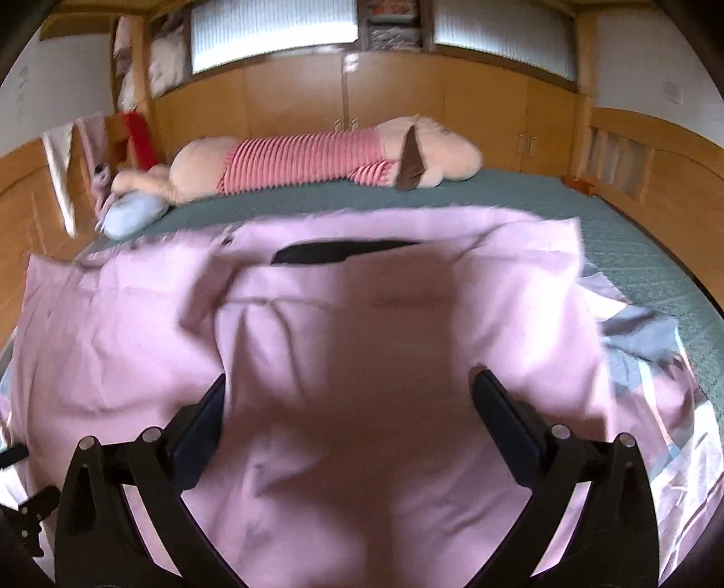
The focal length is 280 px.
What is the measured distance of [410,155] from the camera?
688 millimetres

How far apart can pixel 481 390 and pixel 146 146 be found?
1.30 m

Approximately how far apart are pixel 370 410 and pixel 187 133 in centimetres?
127.2

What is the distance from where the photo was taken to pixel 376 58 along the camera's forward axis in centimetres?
74.5

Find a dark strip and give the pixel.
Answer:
[344,251]

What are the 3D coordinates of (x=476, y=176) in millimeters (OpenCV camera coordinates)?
(418, -416, 855)

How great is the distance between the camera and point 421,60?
740mm

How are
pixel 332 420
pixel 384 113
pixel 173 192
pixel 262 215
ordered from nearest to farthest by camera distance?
pixel 332 420
pixel 262 215
pixel 173 192
pixel 384 113

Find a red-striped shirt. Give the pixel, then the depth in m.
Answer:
(308,158), 0.762 m

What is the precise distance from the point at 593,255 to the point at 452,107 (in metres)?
0.77

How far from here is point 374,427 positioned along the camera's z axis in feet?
0.35

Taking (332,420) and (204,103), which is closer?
(332,420)

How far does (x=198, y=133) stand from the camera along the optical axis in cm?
87.6

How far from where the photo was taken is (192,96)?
0.77 meters

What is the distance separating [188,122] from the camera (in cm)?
83.8

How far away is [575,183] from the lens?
0.84 meters

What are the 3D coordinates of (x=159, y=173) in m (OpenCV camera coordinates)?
(-0.723, -0.442, 0.754)

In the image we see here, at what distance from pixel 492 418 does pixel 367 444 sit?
0.166 ft

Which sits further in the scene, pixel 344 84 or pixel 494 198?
pixel 344 84

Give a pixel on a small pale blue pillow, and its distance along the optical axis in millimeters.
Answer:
[131,213], 612 millimeters
